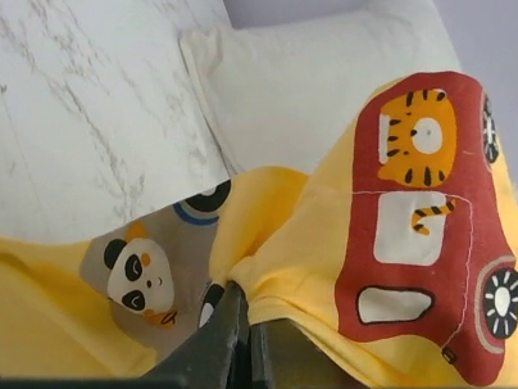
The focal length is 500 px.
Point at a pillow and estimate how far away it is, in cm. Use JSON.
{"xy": [280, 89], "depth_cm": 61.2}
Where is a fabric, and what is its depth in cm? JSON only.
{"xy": [396, 253], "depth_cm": 12.5}
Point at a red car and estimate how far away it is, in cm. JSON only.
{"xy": [428, 271], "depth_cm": 12.4}
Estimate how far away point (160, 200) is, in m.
0.52
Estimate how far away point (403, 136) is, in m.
0.13
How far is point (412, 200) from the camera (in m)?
0.13
